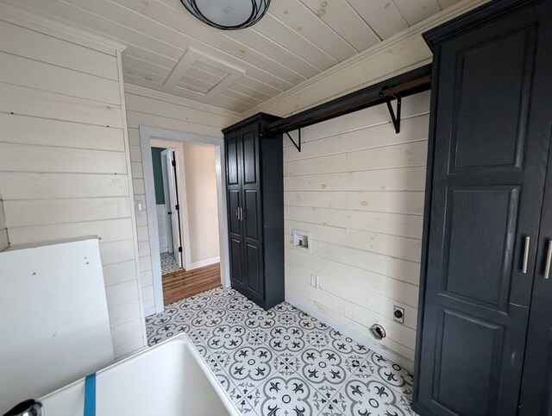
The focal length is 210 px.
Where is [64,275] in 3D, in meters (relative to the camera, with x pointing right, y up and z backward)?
(-1.17, -0.38, -1.17)

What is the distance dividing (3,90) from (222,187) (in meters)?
1.92

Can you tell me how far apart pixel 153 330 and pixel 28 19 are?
255cm

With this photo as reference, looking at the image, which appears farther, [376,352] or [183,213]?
[183,213]

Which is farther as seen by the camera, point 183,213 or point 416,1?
point 183,213

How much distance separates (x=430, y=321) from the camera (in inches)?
46.6

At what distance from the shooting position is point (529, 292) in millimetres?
899

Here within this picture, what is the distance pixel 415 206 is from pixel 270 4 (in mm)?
1566

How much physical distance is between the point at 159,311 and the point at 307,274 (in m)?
1.78

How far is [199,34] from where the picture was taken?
1454mm

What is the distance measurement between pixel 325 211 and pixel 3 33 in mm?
2464

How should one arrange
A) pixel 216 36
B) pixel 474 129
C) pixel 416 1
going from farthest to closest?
1. pixel 216 36
2. pixel 416 1
3. pixel 474 129

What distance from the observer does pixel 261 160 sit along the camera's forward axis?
227cm

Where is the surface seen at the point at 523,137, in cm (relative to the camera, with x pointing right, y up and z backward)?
(102, 29, -87)

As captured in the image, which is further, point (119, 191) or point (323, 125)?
point (323, 125)

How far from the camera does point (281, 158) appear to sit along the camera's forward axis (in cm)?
246

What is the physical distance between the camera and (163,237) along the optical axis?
4859mm

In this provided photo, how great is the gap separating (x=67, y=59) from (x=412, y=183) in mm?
2482

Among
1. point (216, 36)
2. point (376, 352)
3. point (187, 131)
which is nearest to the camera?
point (216, 36)

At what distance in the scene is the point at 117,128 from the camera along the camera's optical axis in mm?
1598

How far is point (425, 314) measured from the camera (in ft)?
3.93

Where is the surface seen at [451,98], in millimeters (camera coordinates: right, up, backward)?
(860, 535, -1035)

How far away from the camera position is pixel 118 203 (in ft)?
5.35
